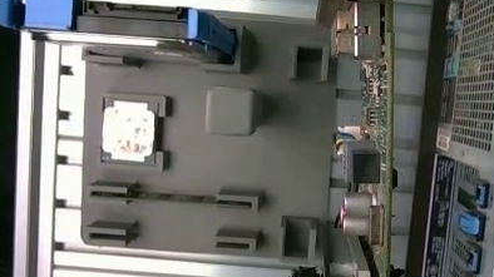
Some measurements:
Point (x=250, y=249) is 23 millimetres above the table.
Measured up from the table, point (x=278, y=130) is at 0 millimetres.
